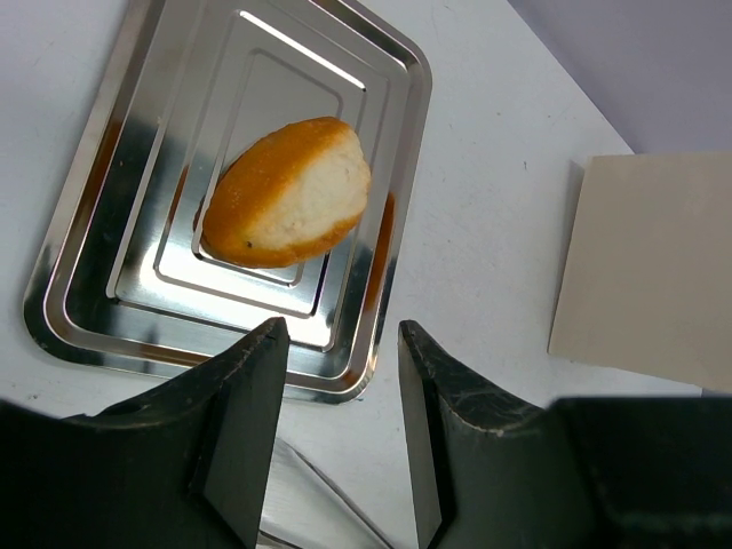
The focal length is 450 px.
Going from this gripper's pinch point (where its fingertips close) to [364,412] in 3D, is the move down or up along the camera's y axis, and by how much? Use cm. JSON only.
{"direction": "down", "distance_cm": 10.2}

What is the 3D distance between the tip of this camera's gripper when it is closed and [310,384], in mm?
232

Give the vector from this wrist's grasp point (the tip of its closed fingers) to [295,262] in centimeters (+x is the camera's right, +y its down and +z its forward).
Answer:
(-4.0, -2.9, 18.4)

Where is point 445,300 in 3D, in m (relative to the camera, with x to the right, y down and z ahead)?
(0.090, 0.022, 0.460)

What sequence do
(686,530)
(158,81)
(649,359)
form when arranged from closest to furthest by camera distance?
(686,530)
(158,81)
(649,359)

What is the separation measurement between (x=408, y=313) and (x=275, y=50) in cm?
25.9

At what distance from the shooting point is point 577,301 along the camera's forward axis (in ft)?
1.782

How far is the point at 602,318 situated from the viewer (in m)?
0.517

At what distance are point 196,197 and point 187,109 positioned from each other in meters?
0.066

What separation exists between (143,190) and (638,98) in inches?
25.43

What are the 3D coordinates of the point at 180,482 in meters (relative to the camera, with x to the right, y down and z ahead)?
(-0.026, 0.030, 0.066)

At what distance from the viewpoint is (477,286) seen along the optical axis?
48.6 centimetres

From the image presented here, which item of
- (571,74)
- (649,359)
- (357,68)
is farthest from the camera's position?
(571,74)

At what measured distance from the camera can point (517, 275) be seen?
52.4cm

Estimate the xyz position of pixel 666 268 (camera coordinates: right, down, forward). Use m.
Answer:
(0.337, -0.012, 0.485)

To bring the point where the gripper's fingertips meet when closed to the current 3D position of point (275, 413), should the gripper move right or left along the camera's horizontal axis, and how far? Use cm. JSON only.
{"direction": "left", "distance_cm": 1.9}

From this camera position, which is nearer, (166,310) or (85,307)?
(85,307)

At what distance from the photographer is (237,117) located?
35.1 centimetres

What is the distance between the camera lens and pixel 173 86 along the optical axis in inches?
12.80

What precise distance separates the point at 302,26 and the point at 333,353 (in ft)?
0.924

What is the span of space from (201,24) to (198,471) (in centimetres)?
35.8

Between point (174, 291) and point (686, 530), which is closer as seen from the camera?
point (686, 530)

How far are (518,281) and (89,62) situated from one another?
1.499 ft

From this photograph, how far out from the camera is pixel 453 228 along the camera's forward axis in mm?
471

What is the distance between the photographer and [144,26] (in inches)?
12.31

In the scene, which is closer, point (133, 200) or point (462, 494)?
point (462, 494)

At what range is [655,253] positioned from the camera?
495 mm
